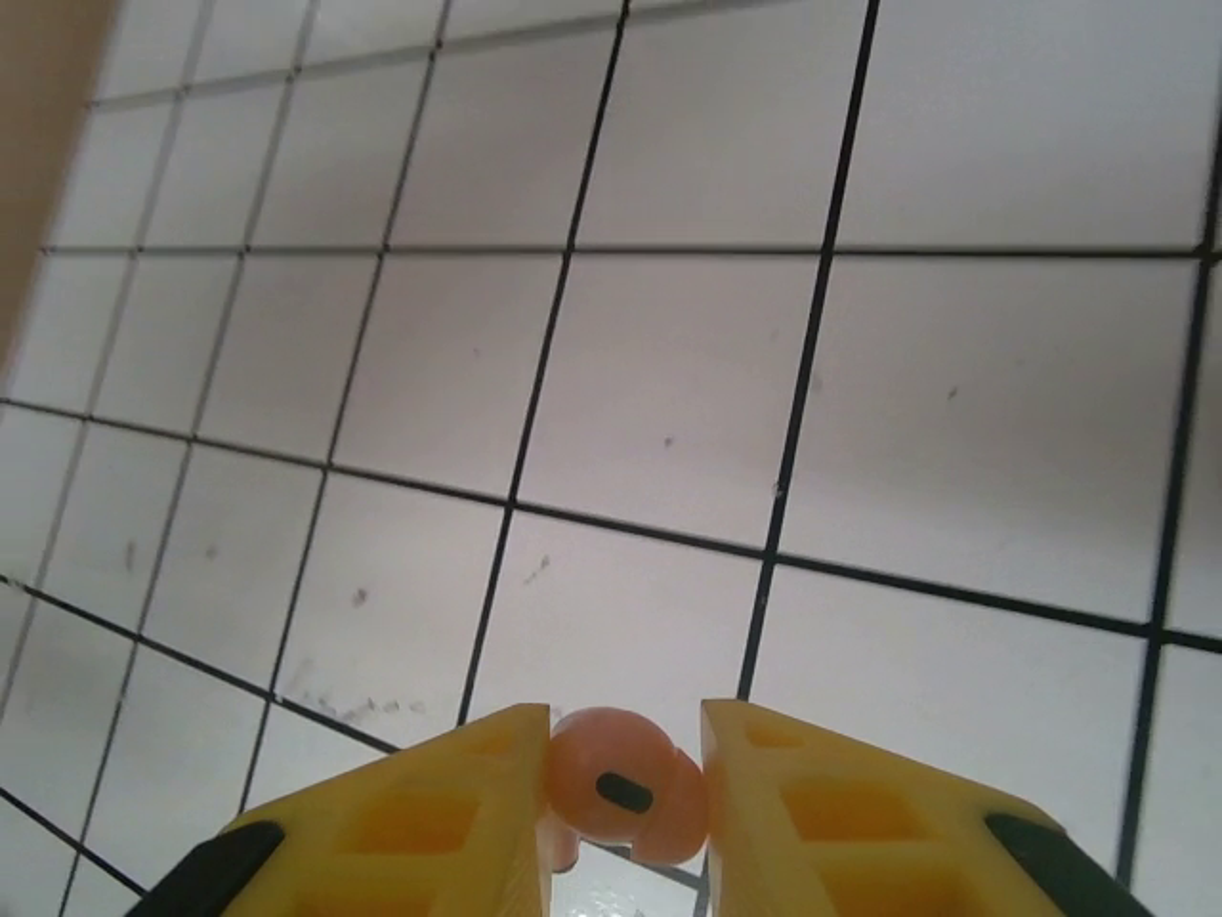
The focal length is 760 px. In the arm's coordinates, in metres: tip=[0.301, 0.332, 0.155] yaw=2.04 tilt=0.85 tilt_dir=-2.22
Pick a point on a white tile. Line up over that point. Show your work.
White tile: pixel (990, 409)
Spot straight below the gripper: (627, 745)
Error right in the picture: about 0.047 m
Error up in the picture: about 0.080 m
Picture right, in the arm's axes = (cos(yaw), sin(yaw)) = (cos(2.04), sin(2.04)) = (-0.452, 0.892)
Picture up, in the arm's axes = (-sin(yaw), cos(yaw)) = (-0.892, -0.452)
Move = error right * picture right + error up * picture up = 0.047 * (-0.452, 0.892) + 0.080 * (-0.892, -0.452) = (-0.093, 0.006) m
Target = tip + move = (0.301, 0.332) + (-0.093, 0.006) = (0.208, 0.338) m
Length of the move = sqrt((-0.093)^2 + 0.006^2) = 0.093 m
Lined up before moving (within 0.02 m)? 0.093 >= 0.02, so no
